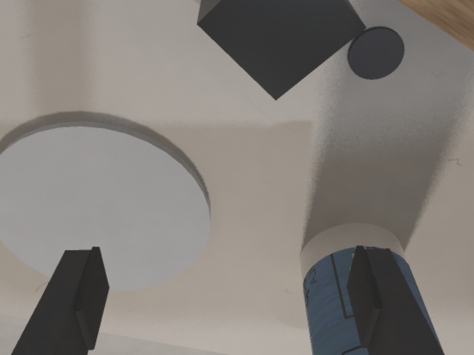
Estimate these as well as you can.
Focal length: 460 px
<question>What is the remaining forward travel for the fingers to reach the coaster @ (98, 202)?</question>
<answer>2.7 inches</answer>
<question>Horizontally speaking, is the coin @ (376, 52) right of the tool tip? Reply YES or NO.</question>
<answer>YES</answer>
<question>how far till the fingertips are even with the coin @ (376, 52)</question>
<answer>2.8 inches</answer>
